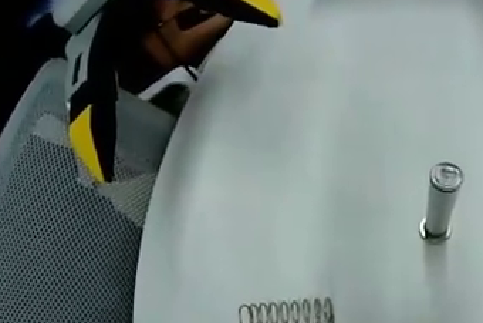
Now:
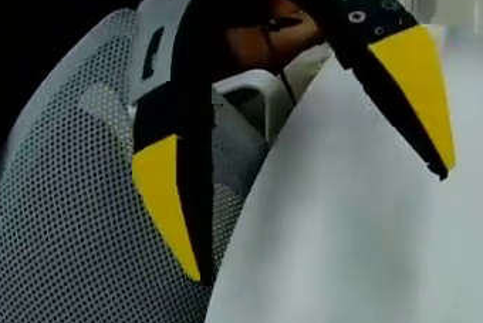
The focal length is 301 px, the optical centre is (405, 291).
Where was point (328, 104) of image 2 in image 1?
[218, 72]
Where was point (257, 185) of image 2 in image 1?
[168, 148]
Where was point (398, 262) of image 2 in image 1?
[261, 163]
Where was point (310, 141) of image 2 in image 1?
[203, 103]
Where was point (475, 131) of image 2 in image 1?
[330, 53]
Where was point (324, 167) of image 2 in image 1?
[212, 117]
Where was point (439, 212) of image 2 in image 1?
[293, 119]
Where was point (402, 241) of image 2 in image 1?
[264, 147]
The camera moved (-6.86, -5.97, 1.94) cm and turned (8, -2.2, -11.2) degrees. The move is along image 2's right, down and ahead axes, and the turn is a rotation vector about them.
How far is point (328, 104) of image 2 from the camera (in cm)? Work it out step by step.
Same point in image 1: (218, 72)
Lens distortion: too large to triangulate
Depth ≈ 20.5 cm
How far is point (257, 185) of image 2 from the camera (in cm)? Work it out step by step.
Same point in image 1: (168, 148)
Lens distortion: too large to triangulate
Depth ≈ 18.2 cm
